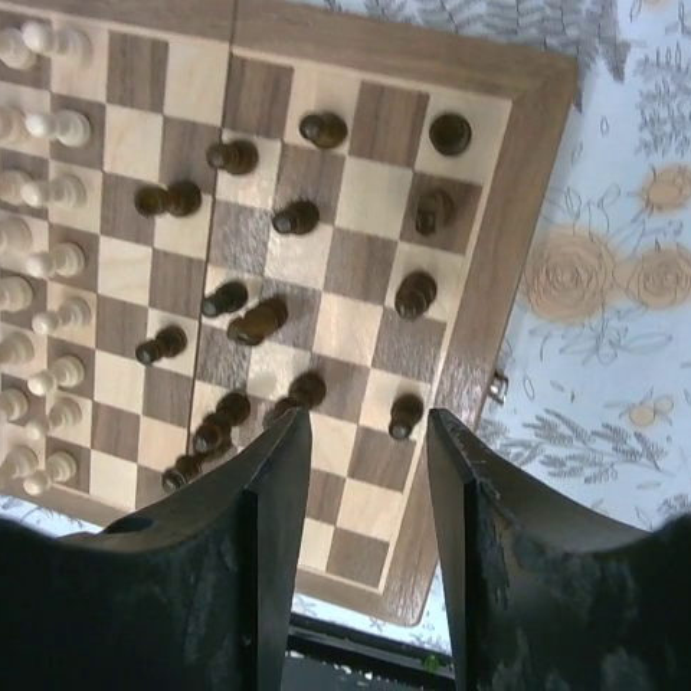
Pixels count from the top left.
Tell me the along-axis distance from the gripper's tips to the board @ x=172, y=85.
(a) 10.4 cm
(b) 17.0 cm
b

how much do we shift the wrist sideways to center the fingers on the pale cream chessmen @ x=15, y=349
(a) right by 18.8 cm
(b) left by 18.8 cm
b

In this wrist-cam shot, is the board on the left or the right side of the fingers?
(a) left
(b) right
a

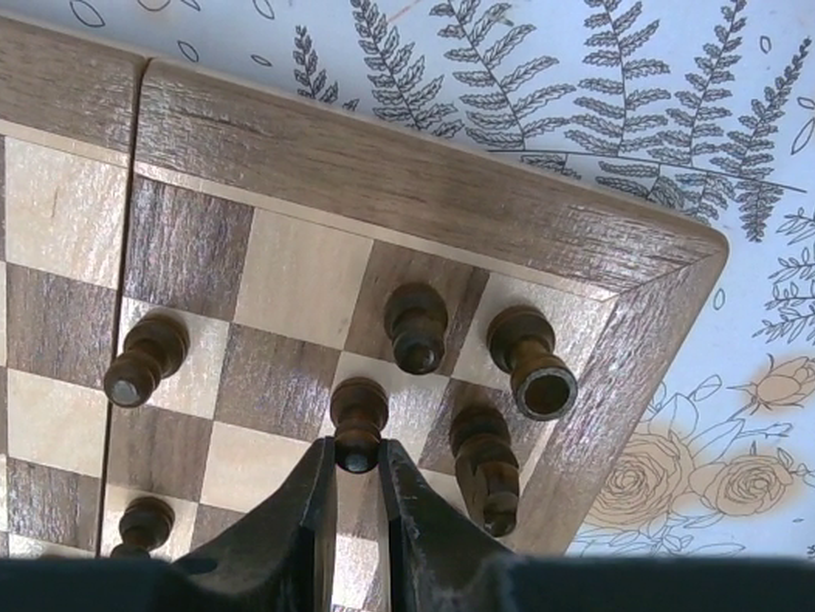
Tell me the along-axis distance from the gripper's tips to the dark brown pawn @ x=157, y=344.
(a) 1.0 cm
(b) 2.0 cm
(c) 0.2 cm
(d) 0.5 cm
b

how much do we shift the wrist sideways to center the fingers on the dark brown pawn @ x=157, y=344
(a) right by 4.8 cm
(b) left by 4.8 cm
b

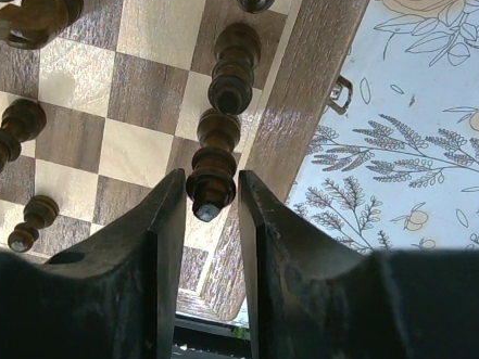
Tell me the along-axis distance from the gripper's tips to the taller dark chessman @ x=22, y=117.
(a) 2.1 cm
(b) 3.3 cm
b

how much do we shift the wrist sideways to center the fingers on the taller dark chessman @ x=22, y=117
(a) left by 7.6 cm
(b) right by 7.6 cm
a

